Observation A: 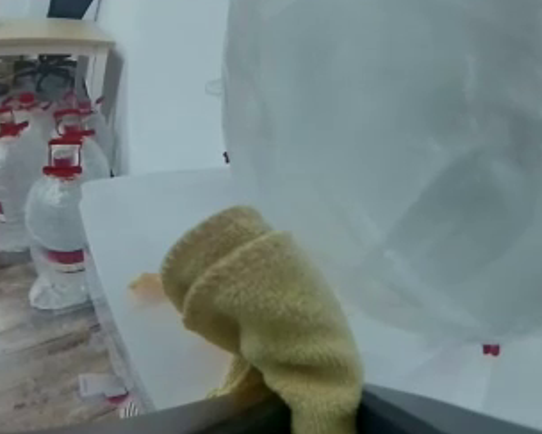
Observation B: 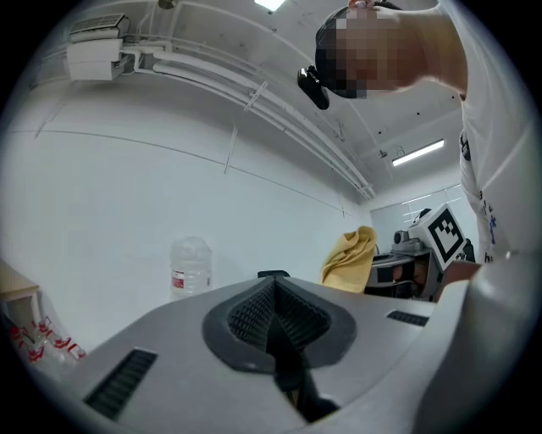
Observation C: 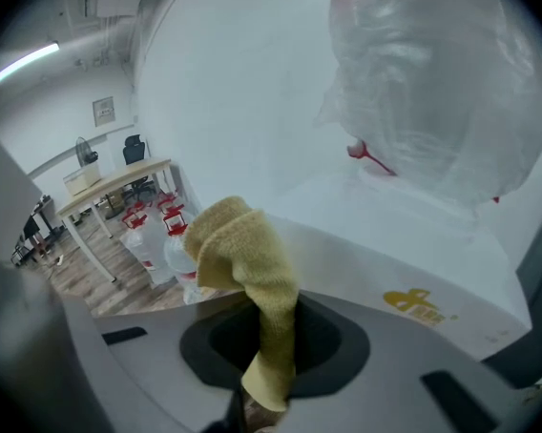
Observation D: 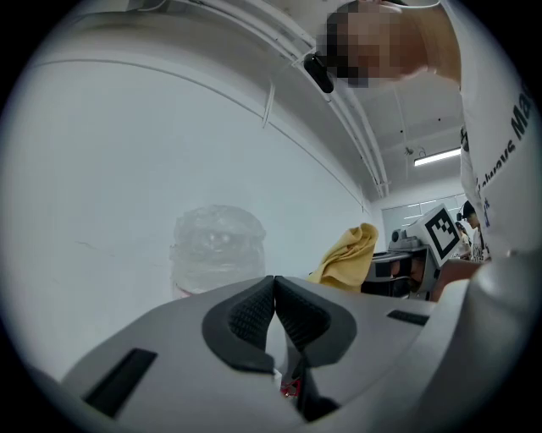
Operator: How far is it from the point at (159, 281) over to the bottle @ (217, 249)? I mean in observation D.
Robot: 0.306 meters
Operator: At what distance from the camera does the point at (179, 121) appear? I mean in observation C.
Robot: 0.759 meters
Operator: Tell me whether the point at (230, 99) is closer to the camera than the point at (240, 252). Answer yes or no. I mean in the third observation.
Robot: No
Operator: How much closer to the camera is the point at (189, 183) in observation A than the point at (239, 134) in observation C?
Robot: 0.268 meters
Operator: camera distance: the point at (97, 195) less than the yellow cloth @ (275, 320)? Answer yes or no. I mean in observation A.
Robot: No
